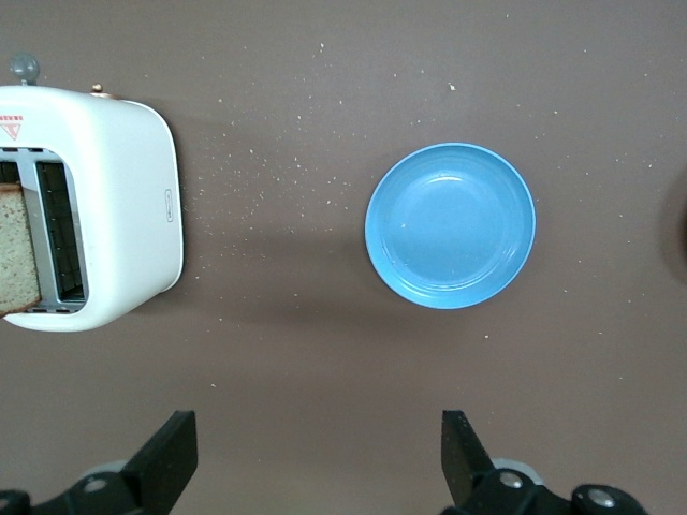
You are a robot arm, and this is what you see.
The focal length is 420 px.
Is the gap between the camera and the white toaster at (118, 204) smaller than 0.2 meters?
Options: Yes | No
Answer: No
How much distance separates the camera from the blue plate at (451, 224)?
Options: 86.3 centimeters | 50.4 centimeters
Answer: 50.4 centimeters
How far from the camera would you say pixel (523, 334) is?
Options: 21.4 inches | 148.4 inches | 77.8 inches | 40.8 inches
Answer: 21.4 inches
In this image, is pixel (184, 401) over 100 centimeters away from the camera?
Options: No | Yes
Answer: No
